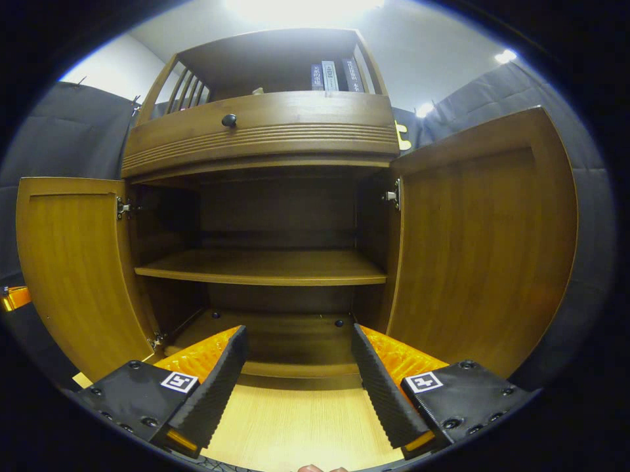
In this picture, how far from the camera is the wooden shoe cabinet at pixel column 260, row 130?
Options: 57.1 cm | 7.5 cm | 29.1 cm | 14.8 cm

29.1 cm

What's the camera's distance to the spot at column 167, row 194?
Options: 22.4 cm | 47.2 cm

47.2 cm

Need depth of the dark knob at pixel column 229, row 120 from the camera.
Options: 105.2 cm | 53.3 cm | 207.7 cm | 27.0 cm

27.0 cm

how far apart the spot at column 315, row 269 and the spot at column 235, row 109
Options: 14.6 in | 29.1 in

14.6 in

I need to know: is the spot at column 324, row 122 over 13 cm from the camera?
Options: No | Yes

Yes

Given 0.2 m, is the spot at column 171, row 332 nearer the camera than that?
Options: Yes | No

No

